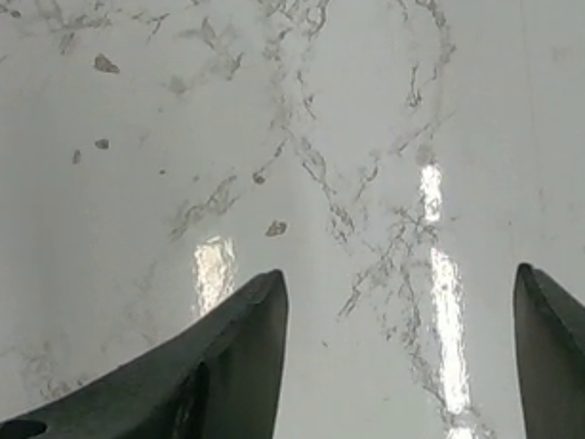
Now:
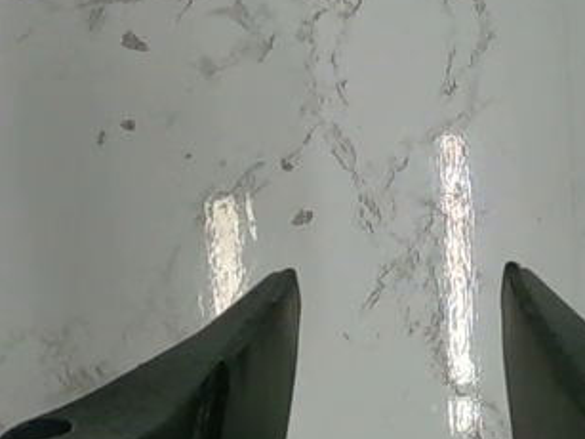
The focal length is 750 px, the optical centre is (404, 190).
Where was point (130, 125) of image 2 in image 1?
[104, 143]
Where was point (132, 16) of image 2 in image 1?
[103, 40]
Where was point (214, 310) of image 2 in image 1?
[192, 318]
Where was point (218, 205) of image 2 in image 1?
[193, 219]
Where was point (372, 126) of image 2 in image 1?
[340, 139]
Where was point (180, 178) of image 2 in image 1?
[154, 194]
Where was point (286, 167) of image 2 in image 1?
[258, 180]
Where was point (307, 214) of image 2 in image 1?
[281, 225]
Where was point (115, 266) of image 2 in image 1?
[93, 281]
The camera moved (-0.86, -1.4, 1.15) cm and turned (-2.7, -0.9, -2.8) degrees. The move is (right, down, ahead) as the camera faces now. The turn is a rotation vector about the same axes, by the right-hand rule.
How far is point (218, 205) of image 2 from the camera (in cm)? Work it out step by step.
Match in image 1: (193, 219)
Lens distortion: small
With the camera's turn undone = (193, 219) rotated by (2.7, 0.9, 2.8) degrees = (205, 174)
Parallax in y = 174 - 205 = -31 px
Pixels from centre = 174 - 190 = -16 px
Depth = (focal length * move down - pixels from centre * move ahead) / parallax = (750 * (-1.4) - (-16) * 1.15) / (-31) = (-1050 - (-18.4)) / (-31) = -1031.6 / (-31) = 33.3 cm
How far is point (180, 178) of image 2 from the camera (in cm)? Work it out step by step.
Match in image 1: (154, 194)
Lens distortion: small
With the camera's turn undone = (154, 194) rotated by (2.7, 0.9, 2.8) degrees = (168, 147)
Parallax in y = 147 - 178 = -31 px
Pixels from centre = 147 - 190 = -43 px
Depth = (focal length * move down - pixels from centre * move ahead) / parallax = (750 * (-1.4) - (-43) * 1.15) / (-31) = (-1050 - (-49.45)) / (-31) = -1000.55 / (-31) = 32.3 cm
